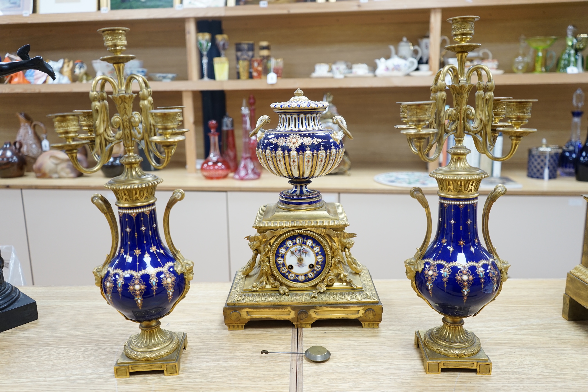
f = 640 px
- width across the cobalt blue porcelain urn with lid at (300, 149): 0.16 m
- point-to-point distance the cobalt blue porcelain urn with lid at (300, 149)–the clock dial at (300, 258): 0.20 m
- the clock dial at (300, 258) width, estimated: 0.10 m
- longest side of the ruby glass bottle at (214, 157): 0.18 m
- distance the decorative plate at (406, 179) to the ruby glass bottle at (214, 157): 0.58 m
- estimated depth of the decorative plate at (406, 179): 1.89 m
